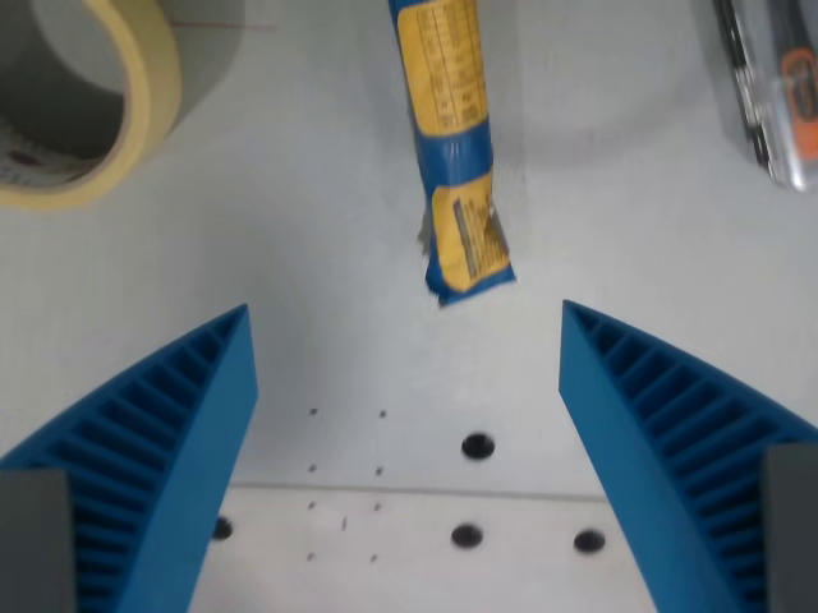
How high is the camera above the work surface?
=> 13.6 in
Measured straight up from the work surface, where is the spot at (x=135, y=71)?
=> 2.0 in
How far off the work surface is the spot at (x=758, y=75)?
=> 0.6 in
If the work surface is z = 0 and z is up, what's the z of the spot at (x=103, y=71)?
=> 0.0 in
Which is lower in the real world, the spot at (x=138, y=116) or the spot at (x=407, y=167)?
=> the spot at (x=407, y=167)
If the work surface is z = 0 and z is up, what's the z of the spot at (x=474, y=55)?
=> 1.3 in
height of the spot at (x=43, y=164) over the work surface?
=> 0.8 in
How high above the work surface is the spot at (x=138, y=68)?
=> 2.0 in
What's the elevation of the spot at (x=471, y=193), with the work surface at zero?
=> 1.3 in
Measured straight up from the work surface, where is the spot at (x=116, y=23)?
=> 2.0 in
